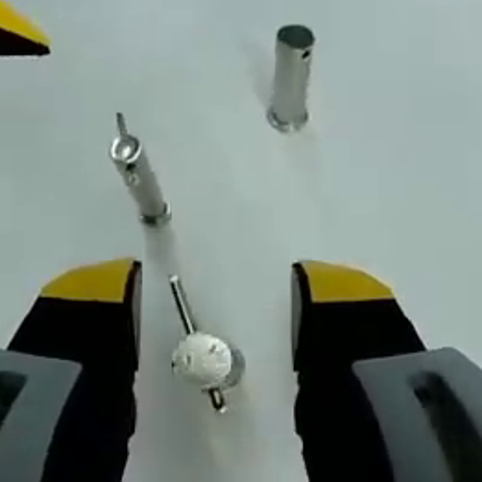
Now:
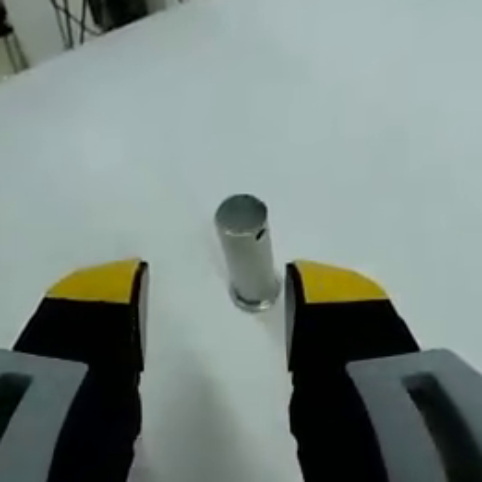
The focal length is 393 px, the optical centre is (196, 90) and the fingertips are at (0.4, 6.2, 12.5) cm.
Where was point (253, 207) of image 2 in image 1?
[305, 34]
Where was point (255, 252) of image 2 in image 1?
[298, 71]
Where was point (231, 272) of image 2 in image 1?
[274, 90]
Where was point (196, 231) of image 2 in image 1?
[249, 63]
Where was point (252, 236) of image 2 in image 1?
[300, 54]
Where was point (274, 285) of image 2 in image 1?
[302, 113]
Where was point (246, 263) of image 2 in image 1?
[288, 83]
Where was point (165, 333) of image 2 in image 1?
[204, 159]
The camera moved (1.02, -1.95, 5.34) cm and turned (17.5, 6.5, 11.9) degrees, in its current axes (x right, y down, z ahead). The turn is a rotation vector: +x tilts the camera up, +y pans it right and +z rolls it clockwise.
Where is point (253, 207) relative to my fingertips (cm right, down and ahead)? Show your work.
Match in image 1: (305, 34)
Lens distortion: too large to triangulate
Estimated depth ≈ 13.8 cm
Right of the camera ≈ 2.1 cm
Down from the camera ≈ 4.3 cm
From the fingertips = (right, down, depth) - fingertips = (2.1, 4.3, 13.8) - (0.4, 6.2, 12.5) = (1.7, -1.9, 1.3) cm
Between the fingers? no
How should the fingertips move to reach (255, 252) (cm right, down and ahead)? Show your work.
Match in image 1: (298, 71)
Lens distortion: too large to triangulate
Estimated depth ≈ 13.9 cm
Right of the camera ≈ 2.2 cm
Down from the camera ≈ 6.1 cm
From the fingertips = (right, down, depth) - fingertips = (2.2, 6.1, 13.9) - (0.4, 6.2, 12.5) = (1.8, -0.1, 1.4) cm
Between the fingers? maybe
